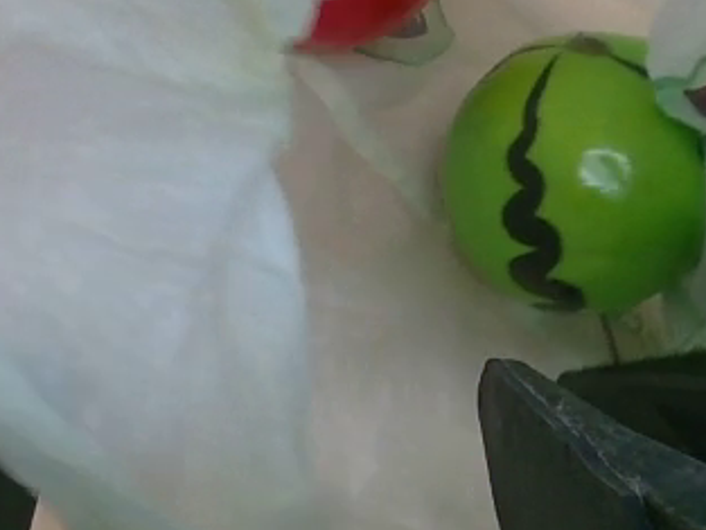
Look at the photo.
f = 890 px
Where along the depth axis is the spot at 677,274, counting from the camera?
(a) 24.3 centimetres
(b) 11.6 centimetres
Answer: a
Please compute the straight-line distance between the spot at 373,425 and the spot at 427,393. (Unit: cm)
Answer: 2.1 centimetres
Ranking the spot at 571,186 and the spot at 427,393 by distance from the camera, which comes out farther?
(a) the spot at 571,186
(b) the spot at 427,393
Answer: b
How far is the spot at 418,409 away from the spot at 677,165?
(a) 10.5 centimetres
(b) 5.2 centimetres
Answer: a
From where this photo was taken, how far away is the spot at 418,409?
(a) 95.8 centimetres
(b) 27.6 centimetres
(c) 41.8 centimetres
(d) 63.3 centimetres
Answer: b
